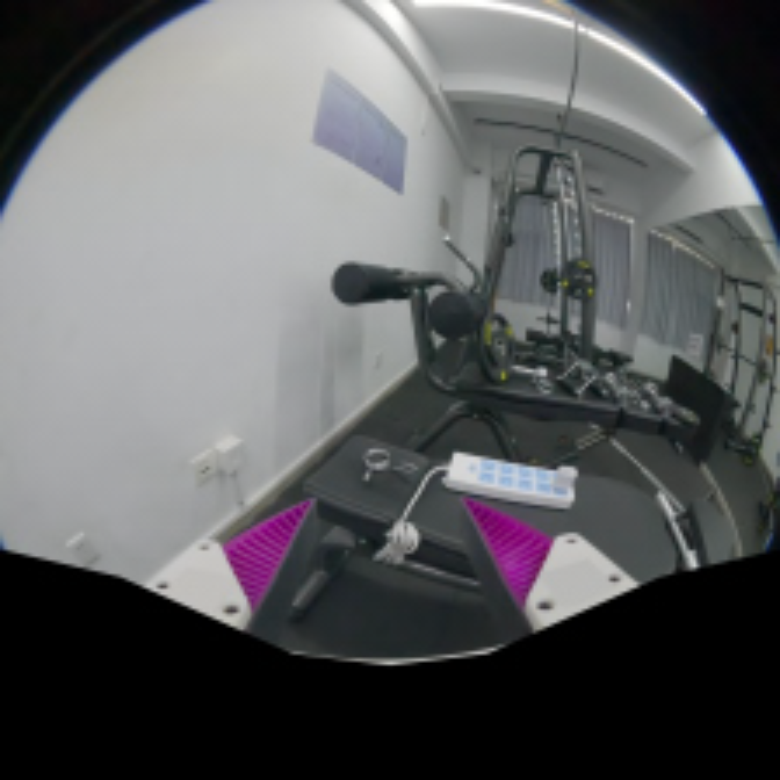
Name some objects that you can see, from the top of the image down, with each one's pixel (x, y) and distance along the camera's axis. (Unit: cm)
gray curtain: [534, 248]; 383.2 cm
dumbbell: [607, 384]; 104.5 cm
black weight machine: [614, 409]; 91.0 cm
white plug adapter: [231, 450]; 85.8 cm
white wall socket: [203, 468]; 79.9 cm
white power strip: [468, 475]; 62.7 cm

